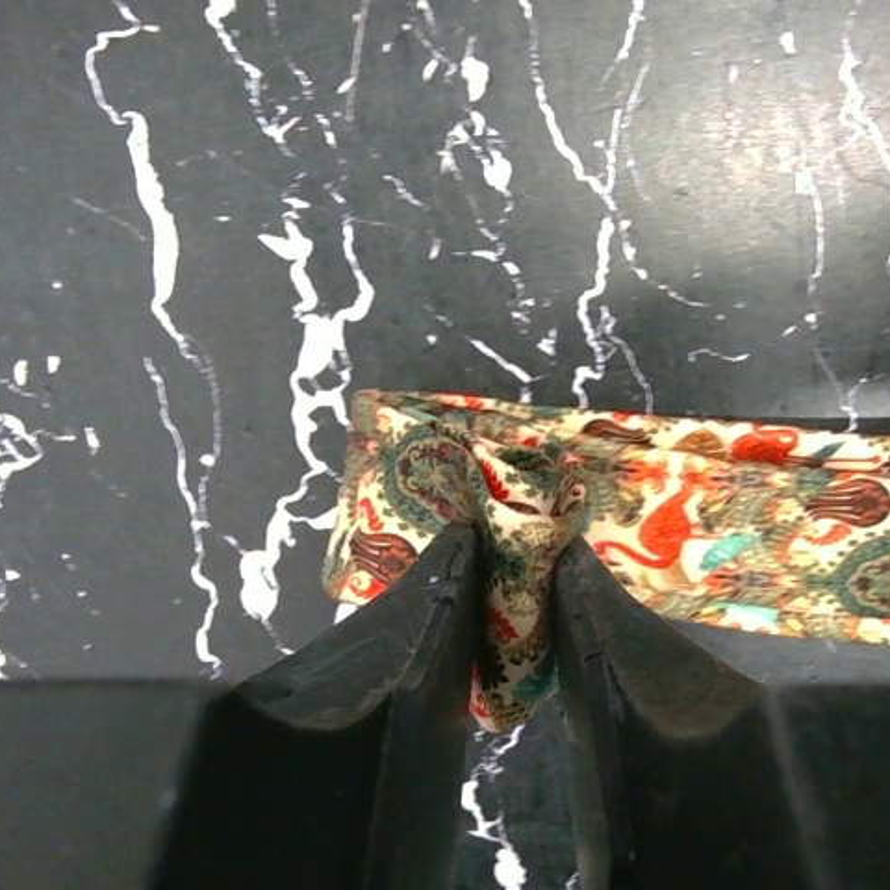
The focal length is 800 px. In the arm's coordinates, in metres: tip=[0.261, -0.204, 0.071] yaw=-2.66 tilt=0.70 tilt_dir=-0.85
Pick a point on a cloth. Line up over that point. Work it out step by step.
Cloth: at (772, 529)
Where the gripper would land: (512, 547)
Gap right in the picture ≈ 0.052 m
Gap up in the picture ≈ -0.007 m (as if seen from straight overhead; perspective puts the point's pixel above the landing spot)
Picture right, in the arm's axes = (cos(yaw), sin(yaw)) = (cos(-2.66), sin(-2.66)) = (-0.886, -0.463)
Picture up, in the arm's axes = (-sin(yaw), cos(yaw)) = (0.463, -0.886)
Move = gap right × picture right + gap up × picture up = 0.052 × (-0.886, -0.463) + (-0.007) × (0.463, -0.886) = (-0.049, -0.018) m
Goal = tip + move = (0.261, -0.204) + (-0.049, -0.018) = (0.212, -0.222) m
Length of the move = √((-0.049)² + (-0.018)²) = 0.052 m
Lined up already (within 0.02 m)? 0.052 ≥ 0.02, so no
